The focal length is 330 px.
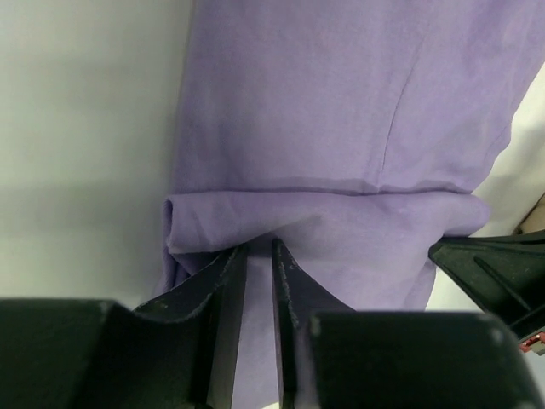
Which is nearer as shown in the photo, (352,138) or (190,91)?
(190,91)

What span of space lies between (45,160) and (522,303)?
293 mm

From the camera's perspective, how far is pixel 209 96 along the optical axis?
11.4 cm

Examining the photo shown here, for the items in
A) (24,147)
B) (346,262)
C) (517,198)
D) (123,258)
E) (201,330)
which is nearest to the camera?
(201,330)

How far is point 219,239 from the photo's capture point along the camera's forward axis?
12.8cm

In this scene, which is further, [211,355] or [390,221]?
[390,221]

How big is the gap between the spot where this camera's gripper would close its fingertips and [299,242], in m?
0.023

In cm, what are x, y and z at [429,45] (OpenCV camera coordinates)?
(7.8, -7.9, 16.2)

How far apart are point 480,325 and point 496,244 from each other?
250 millimetres

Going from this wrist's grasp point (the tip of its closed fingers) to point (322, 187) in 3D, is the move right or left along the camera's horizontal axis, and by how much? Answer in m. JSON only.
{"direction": "right", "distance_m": 0.031}

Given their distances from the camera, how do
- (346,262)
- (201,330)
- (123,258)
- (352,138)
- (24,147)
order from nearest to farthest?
(201,330) < (24,147) < (123,258) < (352,138) < (346,262)

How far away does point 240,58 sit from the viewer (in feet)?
0.370

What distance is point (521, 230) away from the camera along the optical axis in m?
0.436

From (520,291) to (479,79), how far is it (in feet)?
0.507

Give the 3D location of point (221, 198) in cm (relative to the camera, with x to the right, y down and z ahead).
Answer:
(-1.9, -0.3, 13.0)

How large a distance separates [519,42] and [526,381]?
0.803 feet

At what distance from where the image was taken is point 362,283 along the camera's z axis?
21.6 cm

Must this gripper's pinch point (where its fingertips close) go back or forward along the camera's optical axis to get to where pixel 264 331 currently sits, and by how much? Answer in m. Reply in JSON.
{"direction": "forward", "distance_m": 0.029}

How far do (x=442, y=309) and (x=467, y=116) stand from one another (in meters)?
0.284

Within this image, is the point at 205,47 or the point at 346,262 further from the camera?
the point at 346,262

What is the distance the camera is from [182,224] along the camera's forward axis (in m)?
0.122

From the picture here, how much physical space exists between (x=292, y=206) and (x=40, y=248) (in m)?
0.095

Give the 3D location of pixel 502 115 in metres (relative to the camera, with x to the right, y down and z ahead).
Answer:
(0.165, -0.065, 0.235)

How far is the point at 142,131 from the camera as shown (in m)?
0.107

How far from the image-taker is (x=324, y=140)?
5.92 inches

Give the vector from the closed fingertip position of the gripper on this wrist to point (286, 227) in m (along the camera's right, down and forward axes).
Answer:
(0.013, -0.008, 0.002)

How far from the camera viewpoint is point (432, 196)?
22.4 cm
